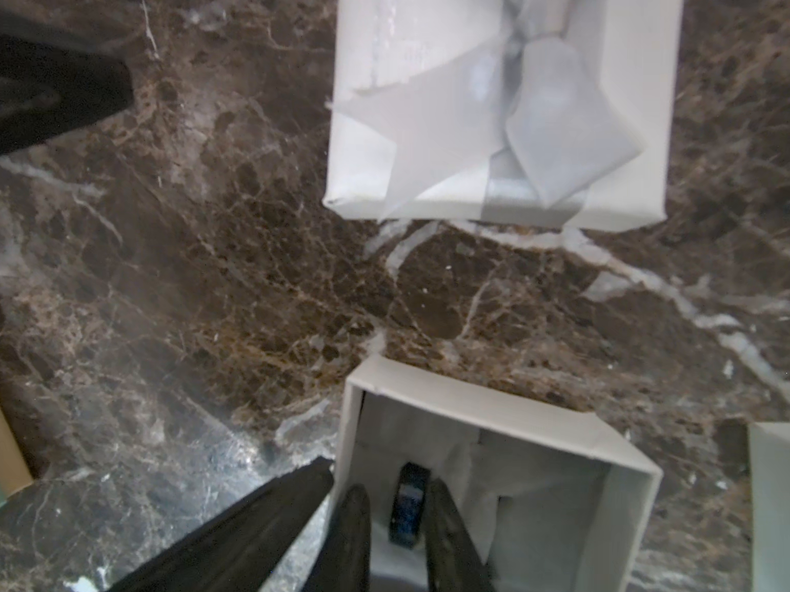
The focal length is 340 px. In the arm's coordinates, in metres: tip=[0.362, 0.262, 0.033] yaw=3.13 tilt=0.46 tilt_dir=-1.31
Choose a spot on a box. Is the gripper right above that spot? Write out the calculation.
Box: at (395, 39)
Spot straight below the gripper: (397, 502)
Offset right in the picture ≈ 0.001 m
Offset up in the picture ≈ 0.104 m
Picture right, in the arm's axes = (cos(yaw), sin(yaw)) = (cos(3.13), sin(3.13)) = (-1.000, 0.012)
Picture up, in the arm's axes = (-sin(yaw), cos(yaw)) = (-0.012, -1.000)
Move = offset right * picture right + offset up * picture up = 0.001 * (-1.000, 0.012) + 0.104 * (-0.012, -1.000) = (-0.002, -0.104) m
Goal = tip + move = (0.362, 0.262) + (-0.002, -0.104) = (0.360, 0.158) m
Length of the move = sqrt((-0.002)^2 + (-0.104)^2) = 0.104 m
Lined up (within 0.02 m)? 0.104 >= 0.02, so no
